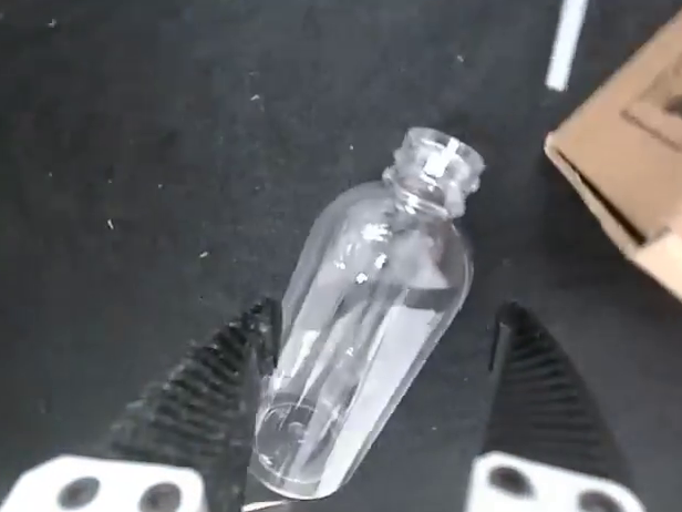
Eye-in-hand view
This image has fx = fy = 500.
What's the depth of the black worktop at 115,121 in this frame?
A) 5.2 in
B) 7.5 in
A
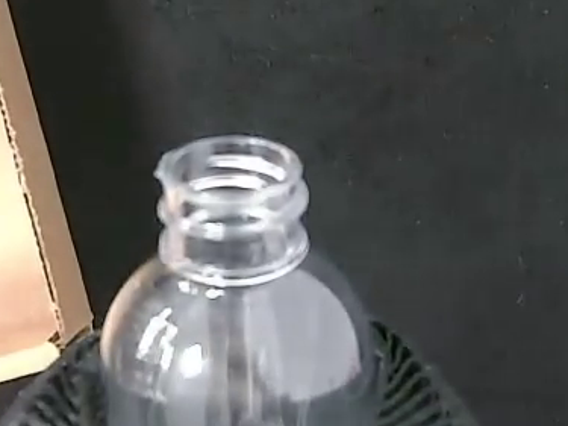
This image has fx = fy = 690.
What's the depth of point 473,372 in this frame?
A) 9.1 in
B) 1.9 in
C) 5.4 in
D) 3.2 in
A
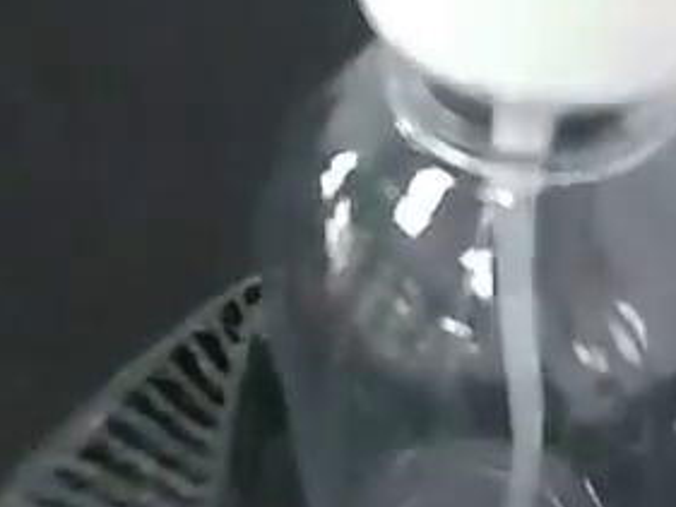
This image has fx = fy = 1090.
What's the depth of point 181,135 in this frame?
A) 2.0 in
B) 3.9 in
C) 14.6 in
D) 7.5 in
D
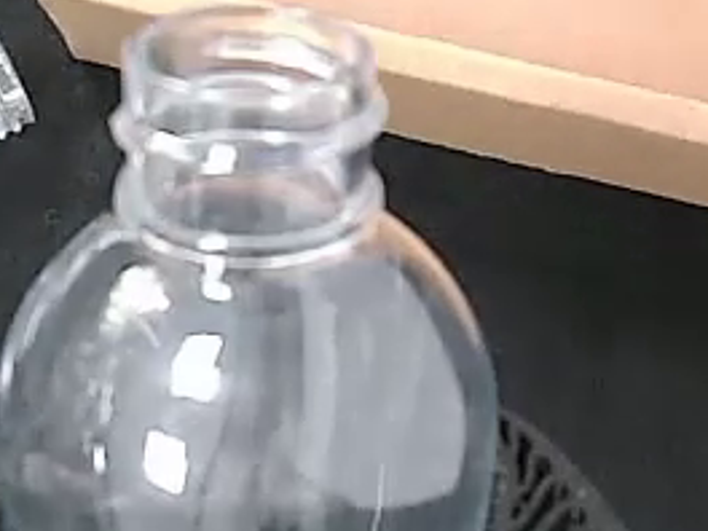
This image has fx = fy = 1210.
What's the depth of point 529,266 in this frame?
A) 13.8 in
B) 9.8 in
B
